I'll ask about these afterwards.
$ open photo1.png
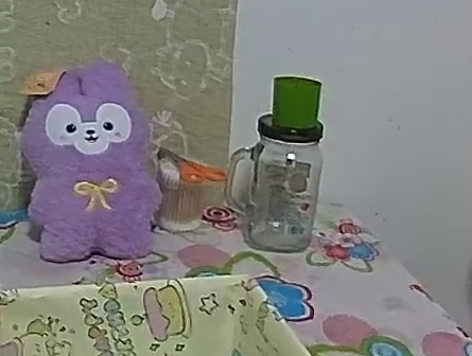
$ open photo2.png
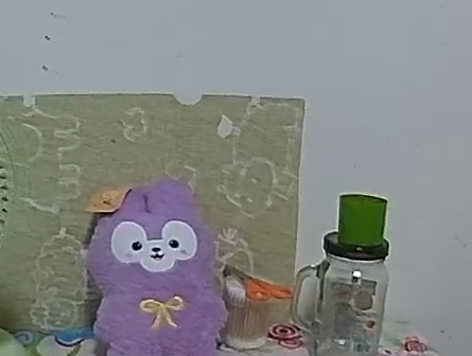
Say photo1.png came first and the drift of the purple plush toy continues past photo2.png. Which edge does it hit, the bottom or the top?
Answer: The bottom.
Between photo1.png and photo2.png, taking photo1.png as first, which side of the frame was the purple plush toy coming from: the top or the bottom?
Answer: The top.
